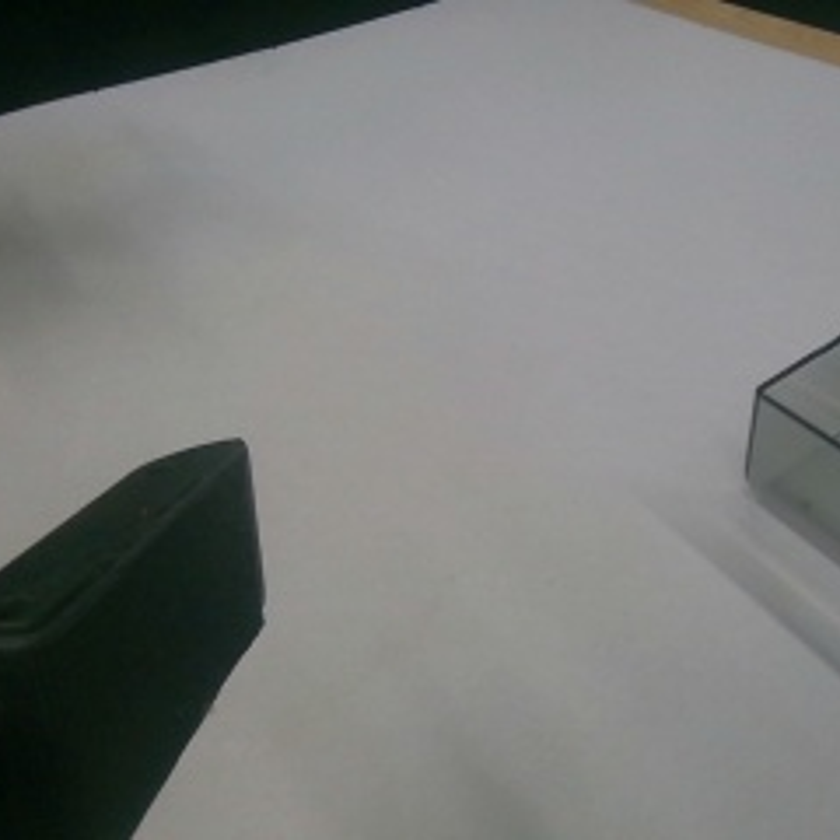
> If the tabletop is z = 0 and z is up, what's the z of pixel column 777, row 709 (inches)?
0.0 inches
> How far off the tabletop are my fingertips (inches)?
3.7 inches
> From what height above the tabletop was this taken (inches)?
7.0 inches
